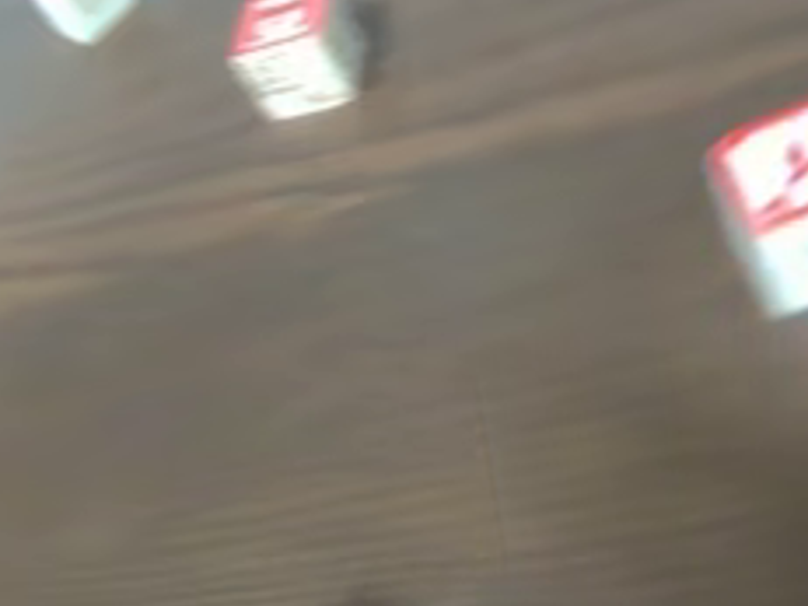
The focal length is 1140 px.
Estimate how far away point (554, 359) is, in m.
0.274
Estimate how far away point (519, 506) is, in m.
0.256
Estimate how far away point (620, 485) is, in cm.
24.7
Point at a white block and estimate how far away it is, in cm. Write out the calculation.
Position in the image: (295, 50)
Edge pixels: (236, 71), (355, 31)
Apparent size = √((355 − 236)² + (71 − 31)²) = 126 px
True size ≈ 4.1 cm
Distance from the camera = focal length × true size / apparent size = 1140 × 4.1 / 126 = 37.1 cm
